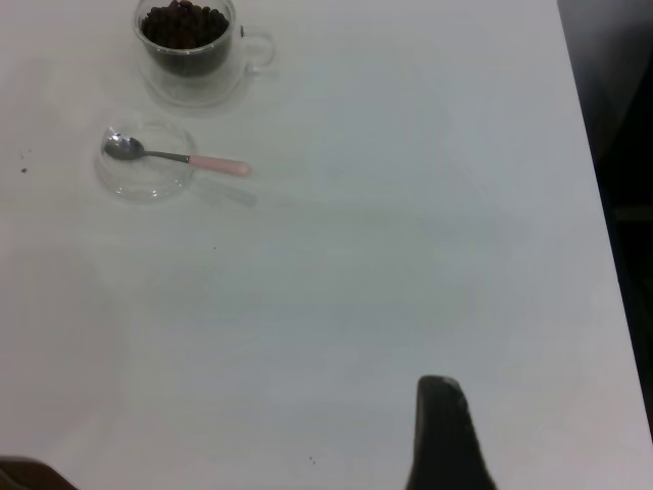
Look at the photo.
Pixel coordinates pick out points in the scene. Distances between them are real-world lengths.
How far do you reckon the point at <499, 78> is from the point at <135, 316>?

42.1 centimeters

How far do you reckon the point at <303, 142> is from the point at <251, 342>?

20.1 centimeters

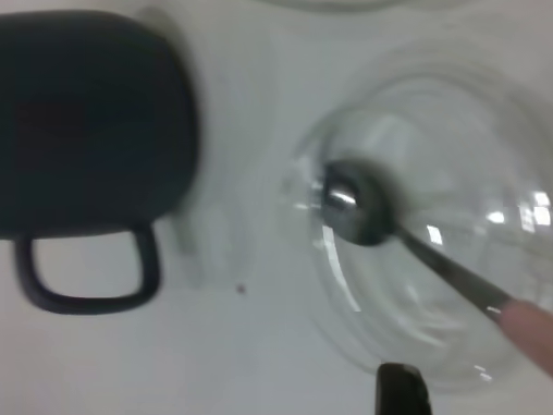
How far do you reckon the point at <138, 412> is from the point at <280, 68>?

23.6 centimeters

How far do you reckon the point at <232, 365> is from the point at <394, 191>?

13.1 centimeters

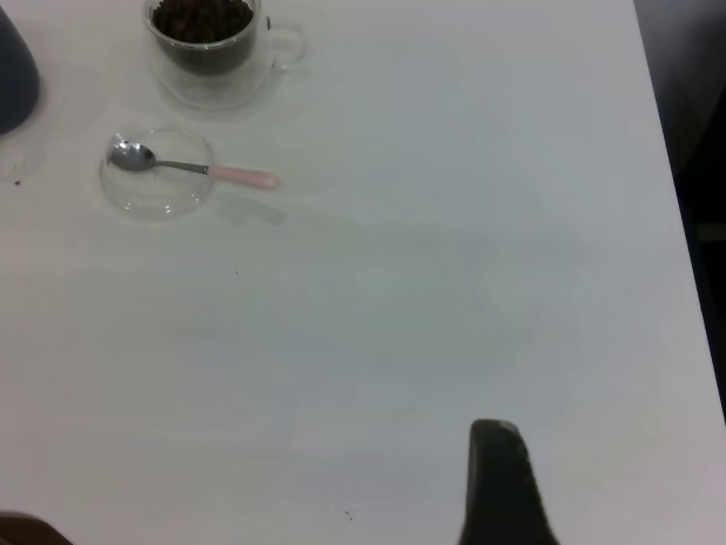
How far do you reckon the point at <64, 119> is from the point at <189, 390>?

25.9 centimeters

How far do you reckon the point at <582, 531> is from the point at <491, 520>?

39.5 centimeters

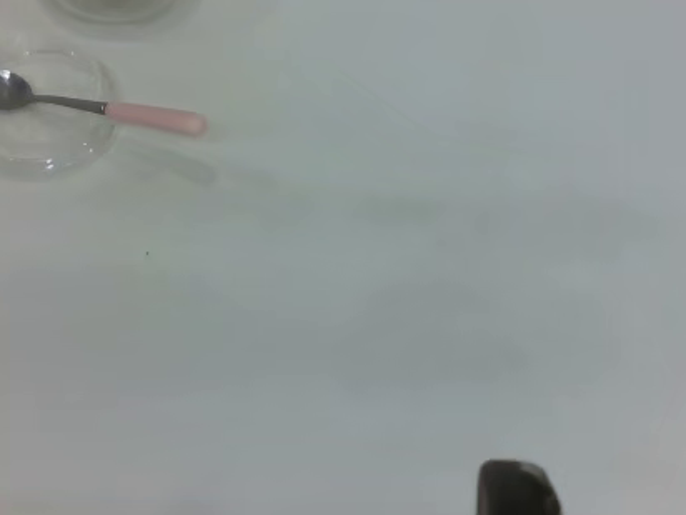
How far do you reckon the point at <558, 245> is from the point at <541, 77>?

11.2 centimeters

How far do you reckon the point at <656, 382> is from the point at <130, 57>?

33.6 centimeters

